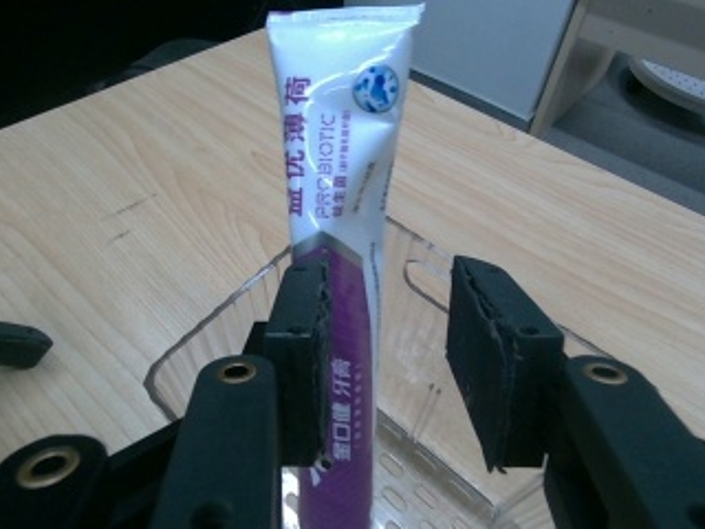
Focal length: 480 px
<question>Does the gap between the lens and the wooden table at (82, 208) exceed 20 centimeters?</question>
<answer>yes</answer>
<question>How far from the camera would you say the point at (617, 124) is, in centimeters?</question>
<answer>about 152.7 centimeters</answer>
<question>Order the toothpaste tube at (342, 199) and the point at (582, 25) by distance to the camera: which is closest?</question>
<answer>the toothpaste tube at (342, 199)</answer>
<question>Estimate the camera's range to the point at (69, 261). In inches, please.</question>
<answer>about 11.4 inches</answer>
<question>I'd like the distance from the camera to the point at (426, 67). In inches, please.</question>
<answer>about 59.2 inches</answer>
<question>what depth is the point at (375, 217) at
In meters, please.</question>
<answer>about 0.144 meters</answer>
